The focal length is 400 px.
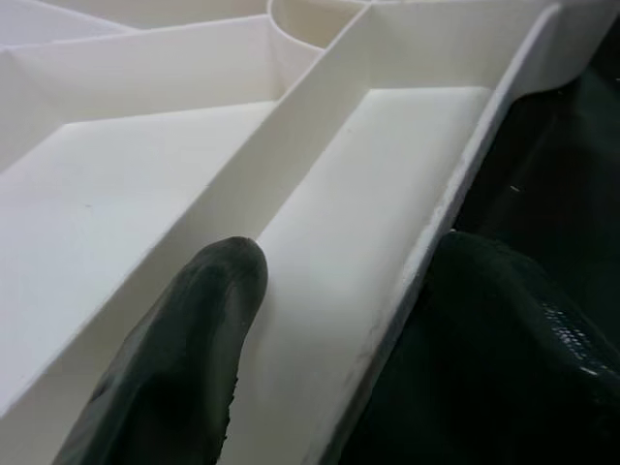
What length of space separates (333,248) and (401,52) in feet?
0.306

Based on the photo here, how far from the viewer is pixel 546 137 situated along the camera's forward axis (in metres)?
0.146

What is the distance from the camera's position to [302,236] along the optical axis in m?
0.130

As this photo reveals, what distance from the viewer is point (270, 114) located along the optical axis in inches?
5.27

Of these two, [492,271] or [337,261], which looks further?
[337,261]

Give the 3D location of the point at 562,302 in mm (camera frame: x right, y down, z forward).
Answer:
(40, 12, 63)

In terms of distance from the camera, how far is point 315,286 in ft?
0.387

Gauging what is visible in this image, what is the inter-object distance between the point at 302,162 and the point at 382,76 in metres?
0.057

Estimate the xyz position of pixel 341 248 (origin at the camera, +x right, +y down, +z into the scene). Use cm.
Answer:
(0.9, 0.6, 12.4)

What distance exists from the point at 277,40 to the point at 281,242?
0.094 meters

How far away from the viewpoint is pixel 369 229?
12.7 cm

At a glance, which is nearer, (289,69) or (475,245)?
(475,245)

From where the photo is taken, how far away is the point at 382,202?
0.132 m

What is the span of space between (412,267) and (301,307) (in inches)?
1.65

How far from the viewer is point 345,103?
16.2 centimetres

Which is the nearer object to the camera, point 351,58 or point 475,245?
point 475,245

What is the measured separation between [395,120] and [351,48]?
34 millimetres

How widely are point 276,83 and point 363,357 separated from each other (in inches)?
5.63

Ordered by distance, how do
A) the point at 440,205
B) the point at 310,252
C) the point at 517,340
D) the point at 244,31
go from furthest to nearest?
the point at 244,31
the point at 310,252
the point at 440,205
the point at 517,340

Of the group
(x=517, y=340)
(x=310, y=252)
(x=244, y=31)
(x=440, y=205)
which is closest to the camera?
(x=517, y=340)

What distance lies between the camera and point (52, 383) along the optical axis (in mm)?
77

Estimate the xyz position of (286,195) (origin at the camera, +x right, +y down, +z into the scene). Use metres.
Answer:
(-0.010, -0.013, 0.146)

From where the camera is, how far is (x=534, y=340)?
61mm
